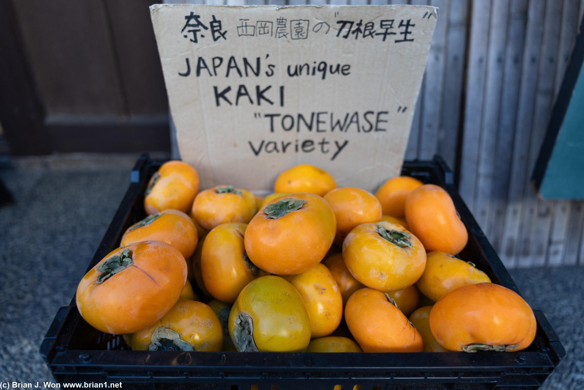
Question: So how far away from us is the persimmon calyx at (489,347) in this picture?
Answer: 30.4cm.

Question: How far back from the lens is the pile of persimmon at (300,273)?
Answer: 36.5cm.

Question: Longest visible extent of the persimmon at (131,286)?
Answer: 8.0cm.

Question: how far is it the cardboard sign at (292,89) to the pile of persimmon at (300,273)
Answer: 20.4cm.

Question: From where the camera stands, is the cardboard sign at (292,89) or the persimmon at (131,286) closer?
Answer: The persimmon.

